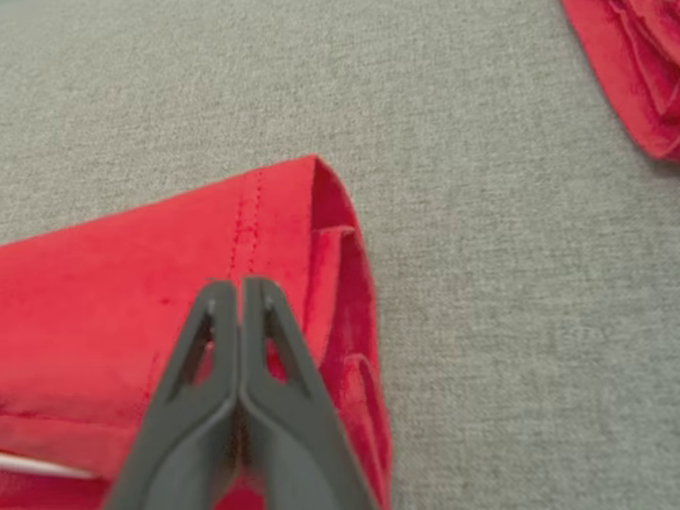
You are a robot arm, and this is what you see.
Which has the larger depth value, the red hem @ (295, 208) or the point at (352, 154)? the point at (352, 154)
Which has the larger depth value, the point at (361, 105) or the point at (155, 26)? the point at (155, 26)
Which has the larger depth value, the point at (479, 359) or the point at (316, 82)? the point at (316, 82)
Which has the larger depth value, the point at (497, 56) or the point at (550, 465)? the point at (497, 56)
